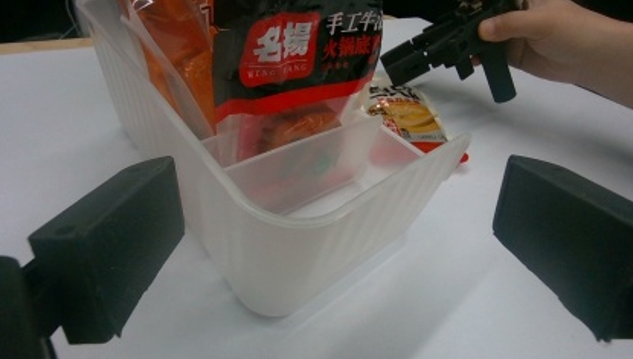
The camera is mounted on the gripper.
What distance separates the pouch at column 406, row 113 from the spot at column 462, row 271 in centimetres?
16.8
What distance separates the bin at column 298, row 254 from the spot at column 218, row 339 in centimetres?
7.6
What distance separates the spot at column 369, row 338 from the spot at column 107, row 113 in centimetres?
26.8
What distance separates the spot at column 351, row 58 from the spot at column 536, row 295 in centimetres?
18.9
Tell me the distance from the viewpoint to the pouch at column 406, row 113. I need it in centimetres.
32.9
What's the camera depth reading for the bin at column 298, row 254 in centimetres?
12.2
